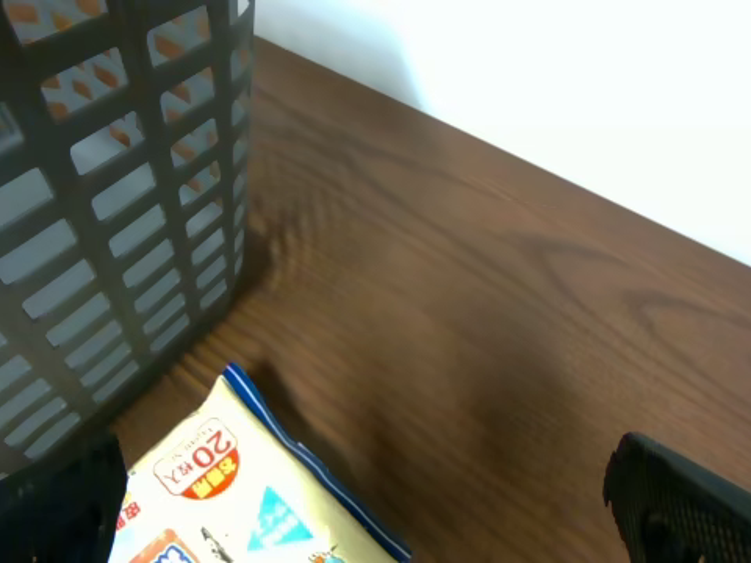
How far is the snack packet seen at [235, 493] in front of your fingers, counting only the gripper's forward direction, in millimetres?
101
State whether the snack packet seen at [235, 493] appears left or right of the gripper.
left
